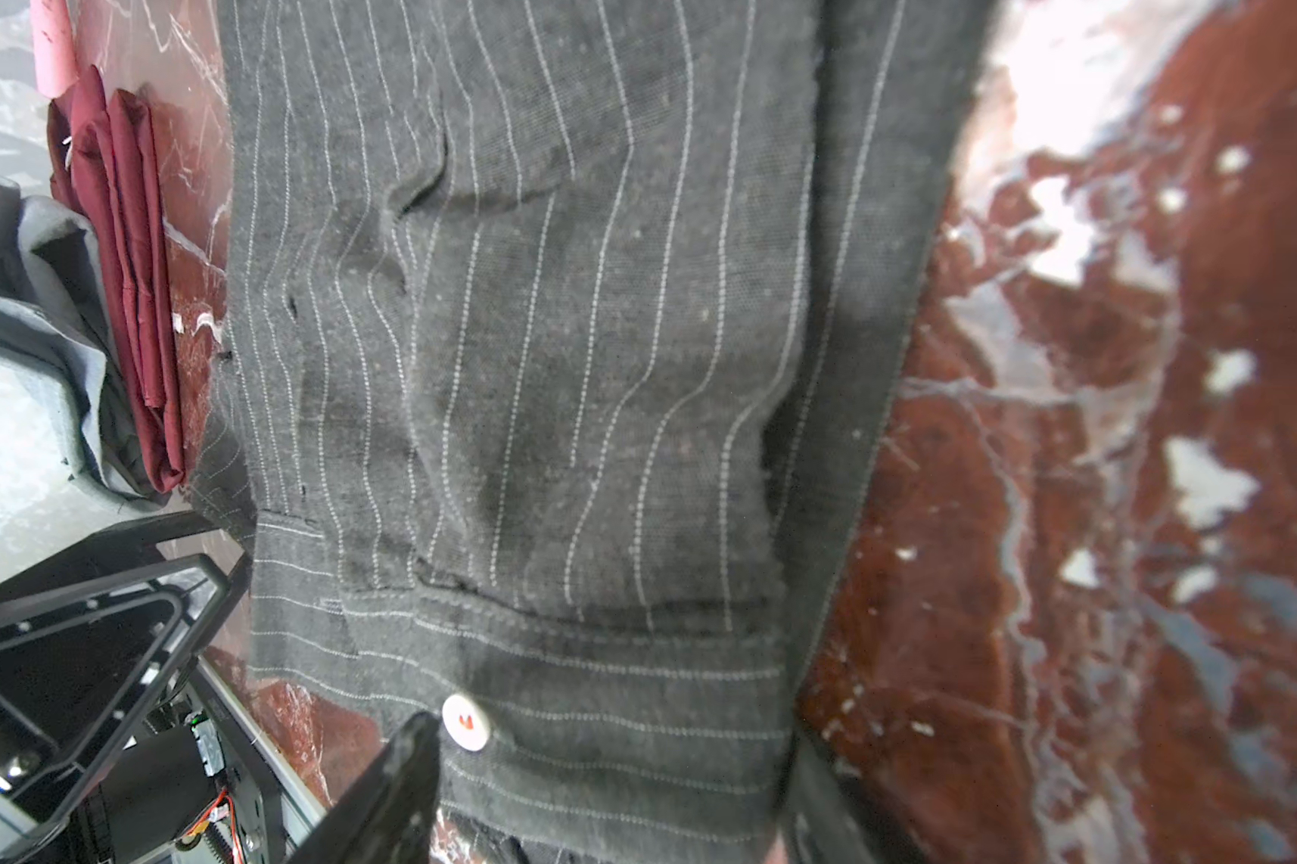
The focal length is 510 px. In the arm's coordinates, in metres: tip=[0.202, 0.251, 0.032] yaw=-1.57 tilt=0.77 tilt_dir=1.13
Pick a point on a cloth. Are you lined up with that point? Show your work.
Cloth: pixel (586, 209)
Going straight down, the gripper lands at: (594, 736)
Error right in the picture ≈ -0.009 m
Error up in the picture ≈ 0.089 m
Picture right, in the arm's axes = (cos(yaw), sin(yaw)) = (cos(-1.57), sin(-1.57)) = (0.001, -1.000)
Picture up, in the arm's axes = (-sin(yaw), cos(yaw)) = (1.000, 0.001)
Move = error right × picture right + error up × picture up = -0.009 × (0.001, -1.000) + 0.089 × (1.000, 0.001) = (0.089, 0.009) m
New position = tip + move = (0.202, 0.251) + (0.089, 0.009) = (0.291, 0.260) m
Distance to move = √(0.089² + 0.009²) = 0.089 m
Lined up (within 0.02 m)? 0.089 ≥ 0.02, so no
